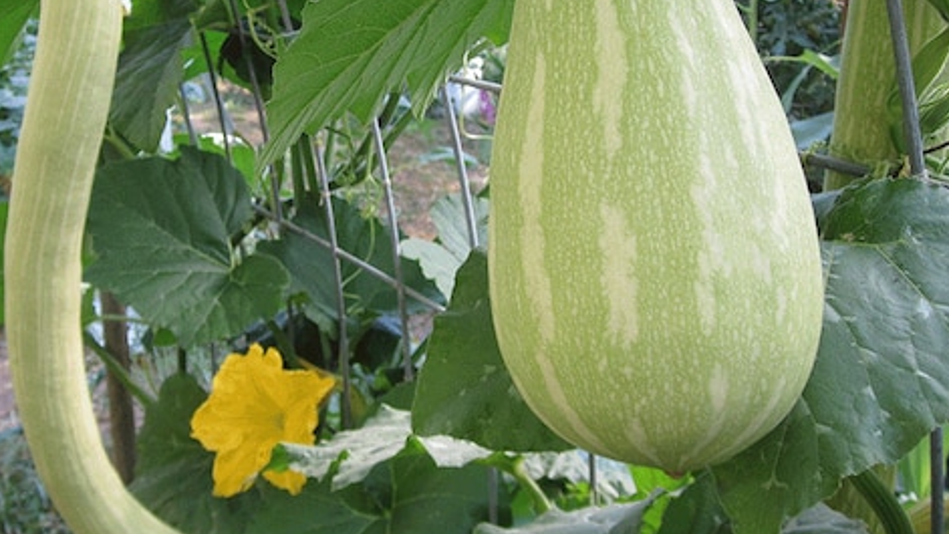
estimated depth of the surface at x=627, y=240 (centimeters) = 52.2
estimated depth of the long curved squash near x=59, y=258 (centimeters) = 95.9
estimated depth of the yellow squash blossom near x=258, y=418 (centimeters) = 105.7
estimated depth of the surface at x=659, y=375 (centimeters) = 52.2
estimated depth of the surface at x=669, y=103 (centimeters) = 52.3
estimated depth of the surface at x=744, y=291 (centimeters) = 51.8
